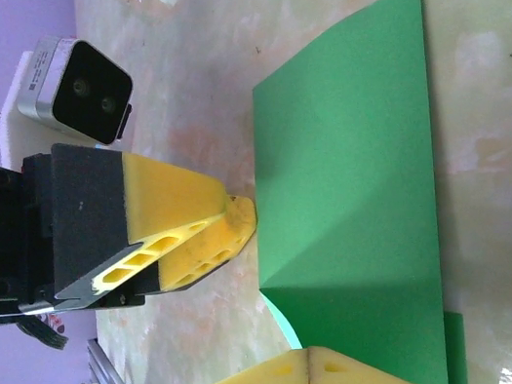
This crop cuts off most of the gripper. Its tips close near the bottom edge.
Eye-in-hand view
In the approach direction, what's the distance between the fingertips and the green sheet at (344, 187)? (in mm)
Moving straight along its axis, the tool tip reaches the level of the green sheet at (344, 187) after 63 mm.
how to center the jaws on the green sheet at (344, 187)? left or right, up or down, how much
(in mm)
To aim the arm at the green sheet at (344, 187), jog it 14 mm right and 23 mm up.
